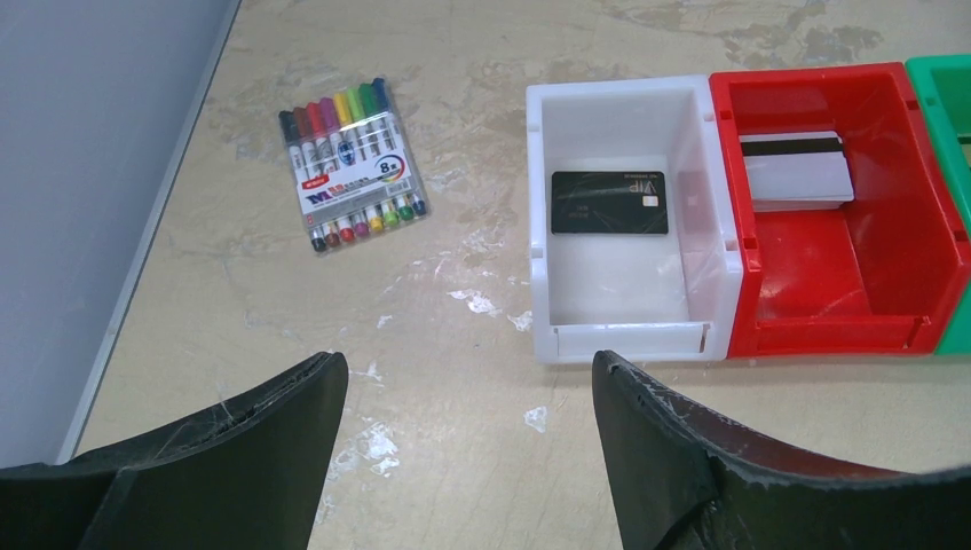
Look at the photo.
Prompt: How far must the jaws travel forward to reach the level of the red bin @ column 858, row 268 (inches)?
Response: 6.1in along the approach axis.

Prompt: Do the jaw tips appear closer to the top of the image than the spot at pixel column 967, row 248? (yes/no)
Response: No.

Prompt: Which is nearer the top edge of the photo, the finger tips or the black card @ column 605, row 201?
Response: The black card @ column 605, row 201 is closer to the top edge than the finger tips.

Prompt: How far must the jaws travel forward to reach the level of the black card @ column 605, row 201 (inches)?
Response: 8.6in along the approach axis.

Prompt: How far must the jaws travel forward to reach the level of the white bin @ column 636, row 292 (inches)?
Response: 6.0in along the approach axis.

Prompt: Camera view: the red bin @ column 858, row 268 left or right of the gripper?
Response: Going by the photo, right.

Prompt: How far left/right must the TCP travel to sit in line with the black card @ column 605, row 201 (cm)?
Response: Approximately 9.4cm to the right.

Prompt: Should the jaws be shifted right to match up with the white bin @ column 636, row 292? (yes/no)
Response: yes

